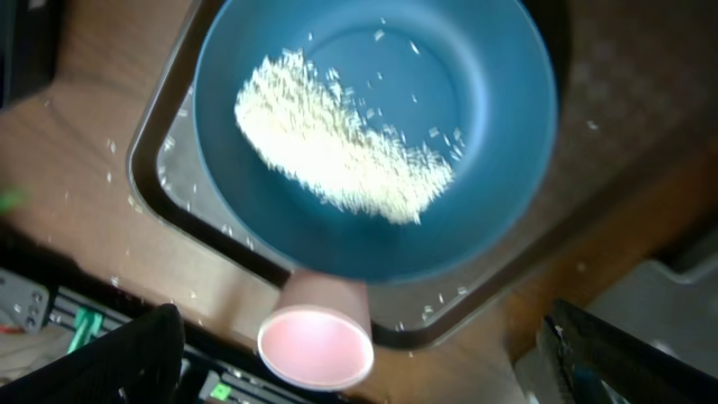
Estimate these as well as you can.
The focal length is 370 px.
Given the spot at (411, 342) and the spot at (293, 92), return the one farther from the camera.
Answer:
spot at (411, 342)
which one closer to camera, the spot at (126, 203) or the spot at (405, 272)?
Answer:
spot at (405, 272)
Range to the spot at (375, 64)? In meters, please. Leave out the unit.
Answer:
0.228
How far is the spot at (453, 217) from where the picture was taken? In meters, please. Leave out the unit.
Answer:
0.256
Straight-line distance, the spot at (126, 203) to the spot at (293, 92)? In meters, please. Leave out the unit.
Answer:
0.176
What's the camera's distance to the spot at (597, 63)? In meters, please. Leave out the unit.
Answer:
0.223
